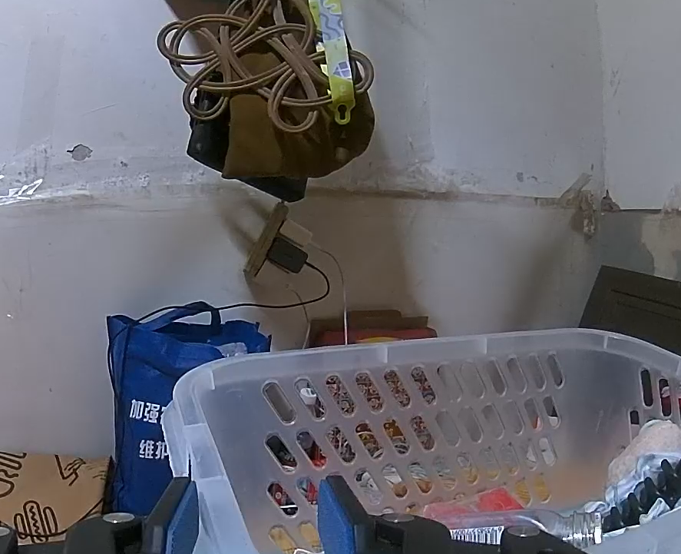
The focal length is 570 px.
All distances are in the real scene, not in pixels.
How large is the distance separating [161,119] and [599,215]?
105.9 centimetres

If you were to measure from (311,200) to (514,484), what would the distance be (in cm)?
81.0

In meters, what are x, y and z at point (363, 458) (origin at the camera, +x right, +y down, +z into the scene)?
(0.013, 0.089, 0.274)

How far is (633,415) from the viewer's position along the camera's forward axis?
0.305m

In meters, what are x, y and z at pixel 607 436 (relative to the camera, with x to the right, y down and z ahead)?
(0.167, 0.091, 0.315)

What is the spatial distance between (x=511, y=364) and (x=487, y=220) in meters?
0.953

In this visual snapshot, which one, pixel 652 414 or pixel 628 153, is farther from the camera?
pixel 628 153

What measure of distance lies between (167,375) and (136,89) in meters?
0.493

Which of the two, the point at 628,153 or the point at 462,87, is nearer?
the point at 462,87

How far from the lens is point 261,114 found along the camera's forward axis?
30.33 inches

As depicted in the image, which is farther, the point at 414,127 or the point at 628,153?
the point at 628,153

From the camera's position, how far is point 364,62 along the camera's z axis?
786 millimetres

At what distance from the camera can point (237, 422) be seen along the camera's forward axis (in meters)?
0.246

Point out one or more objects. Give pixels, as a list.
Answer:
- small bottle (577,523)

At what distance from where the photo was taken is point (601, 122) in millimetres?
1331

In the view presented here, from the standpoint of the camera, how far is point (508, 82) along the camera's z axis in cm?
120.8

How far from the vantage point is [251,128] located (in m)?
0.775

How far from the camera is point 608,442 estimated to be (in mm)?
314
